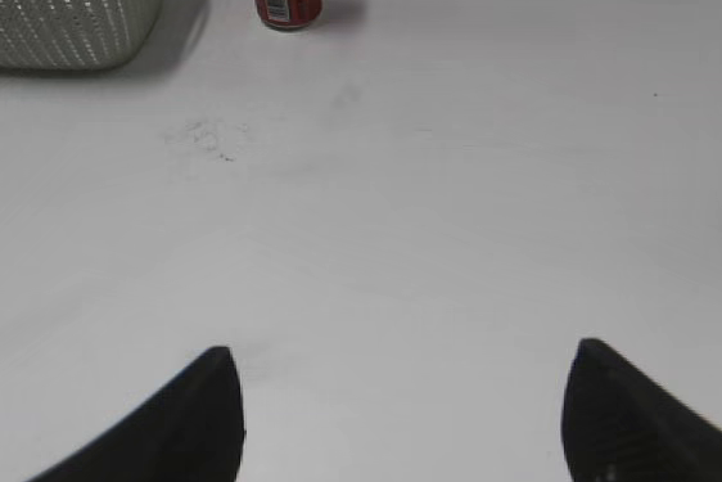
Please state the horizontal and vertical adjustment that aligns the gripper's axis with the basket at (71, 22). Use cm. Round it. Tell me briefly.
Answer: It's 23 centimetres left and 4 centimetres up.
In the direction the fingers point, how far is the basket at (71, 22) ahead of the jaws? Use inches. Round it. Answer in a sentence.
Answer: The gripper's remaining advance to be level with the basket at (71, 22) is 15 inches.
